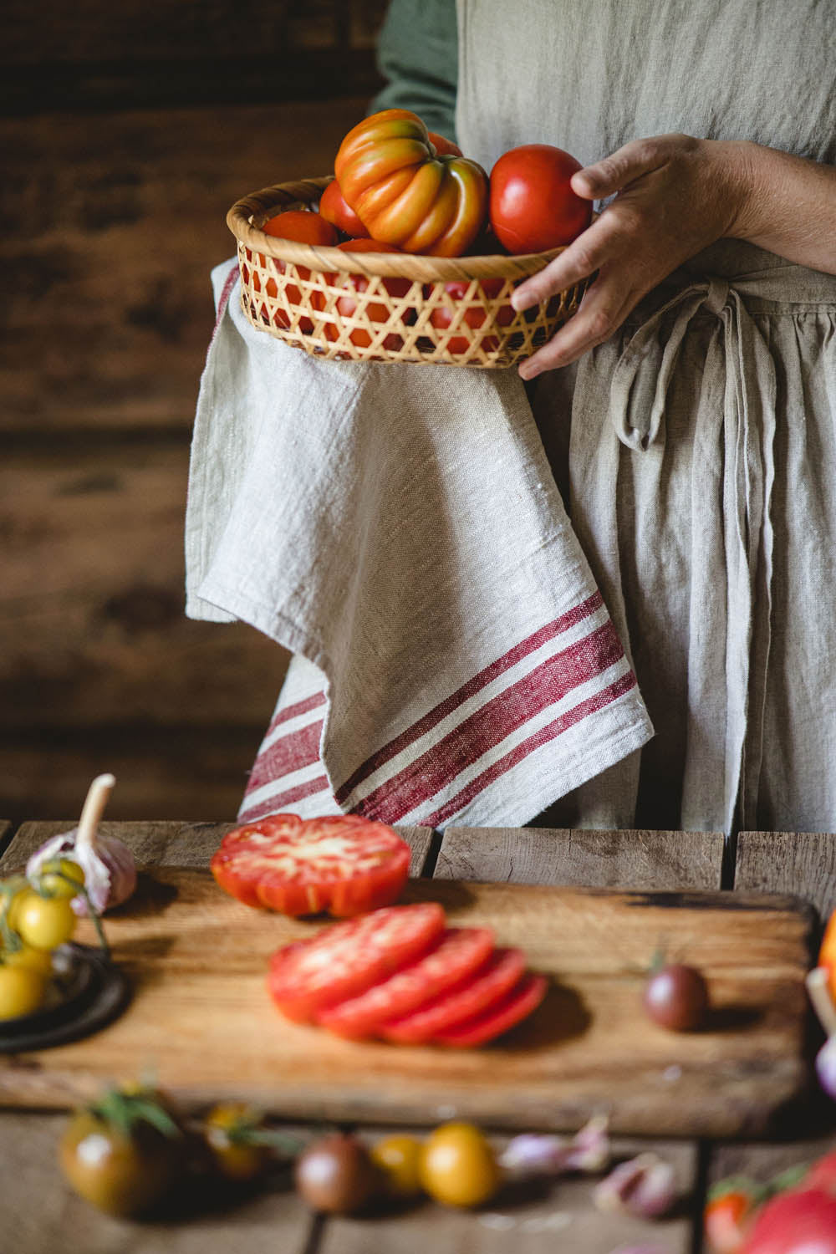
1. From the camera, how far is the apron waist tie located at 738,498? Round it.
~49 inches.
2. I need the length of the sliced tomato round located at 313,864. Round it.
~4 inches.
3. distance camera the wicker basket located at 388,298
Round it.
~43 inches.
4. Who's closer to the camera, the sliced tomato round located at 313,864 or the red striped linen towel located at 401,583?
The sliced tomato round.
